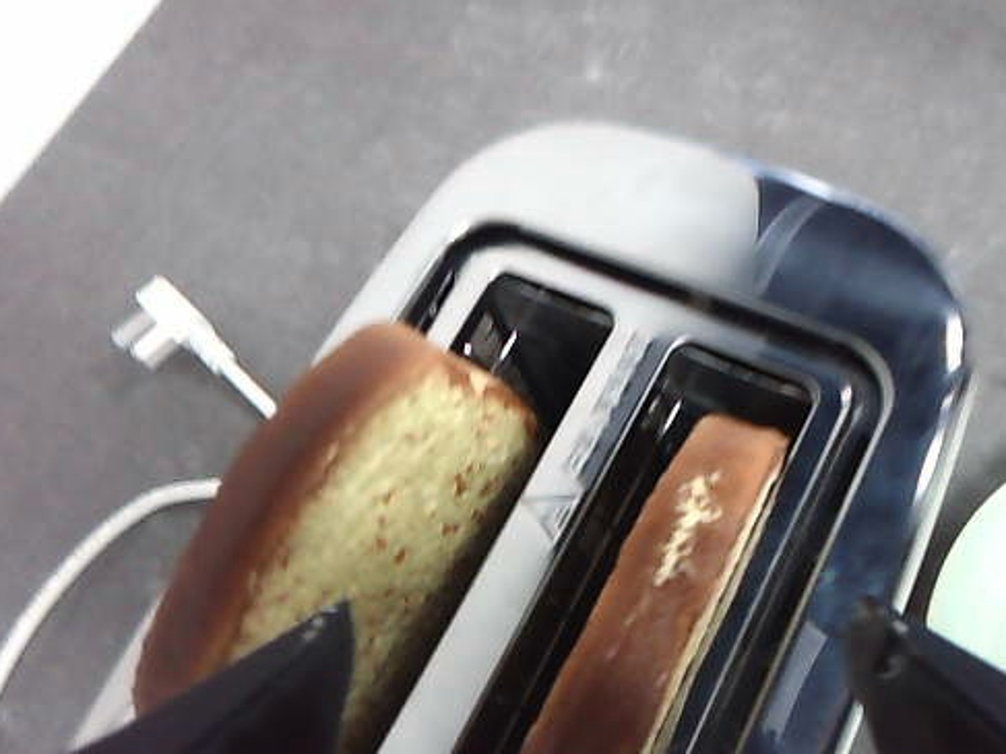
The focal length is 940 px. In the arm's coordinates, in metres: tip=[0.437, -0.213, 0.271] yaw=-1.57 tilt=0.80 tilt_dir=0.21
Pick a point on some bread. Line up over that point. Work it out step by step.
Bread: pixel (598, 728)
Where the gripper would land: (641, 669)
Gap right in the image: about -0.007 m
Gap up in the image: about -0.009 m
Image right, in the arm's axes = (cos(yaw), sin(yaw)) = (cos(-1.57), sin(-1.57)) = (0.001, -1.000)
Image up, in the arm's axes = (-sin(yaw), cos(yaw)) = (1.000, 0.001)
Move = gap right * image right + gap up * image up = -0.007 * (0.001, -1.000) + (-0.009) * (1.000, 0.001) = (-0.009, 0.007) m
Target = tip + move = (0.437, -0.213) + (-0.009, 0.007) = (0.428, -0.206) m
Length of the move = sqrt((-0.009)^2 + 0.007^2) = 0.011 m
Lined up already (within 0.02 m)? 0.011 < 0.02, so yes
